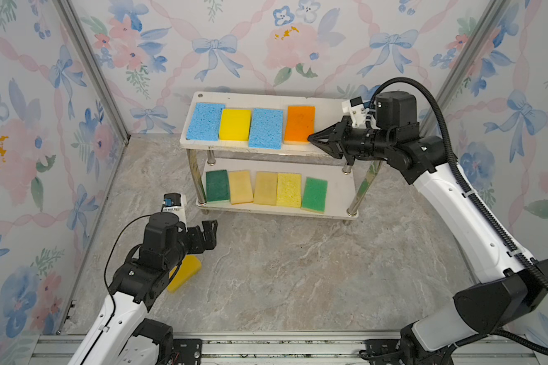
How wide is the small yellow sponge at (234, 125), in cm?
7.4
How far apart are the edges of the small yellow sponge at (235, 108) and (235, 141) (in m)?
0.09
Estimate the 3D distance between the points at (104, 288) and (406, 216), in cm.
94.4
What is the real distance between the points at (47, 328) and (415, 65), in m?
1.33
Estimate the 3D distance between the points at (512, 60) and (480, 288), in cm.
71.3
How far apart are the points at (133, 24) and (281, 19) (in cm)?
44.2
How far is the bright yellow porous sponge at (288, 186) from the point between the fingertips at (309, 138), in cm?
29.4
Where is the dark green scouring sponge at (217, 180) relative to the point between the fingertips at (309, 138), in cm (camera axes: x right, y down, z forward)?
-24.9, 10.9, 27.7
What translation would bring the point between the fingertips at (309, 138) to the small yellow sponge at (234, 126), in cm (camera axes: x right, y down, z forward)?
-17.5, -3.3, 2.8
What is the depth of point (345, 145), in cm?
63.6
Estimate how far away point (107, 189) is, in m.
1.13
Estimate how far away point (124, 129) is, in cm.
122.5
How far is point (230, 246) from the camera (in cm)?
93.8
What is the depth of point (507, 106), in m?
0.85
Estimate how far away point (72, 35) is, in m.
0.91
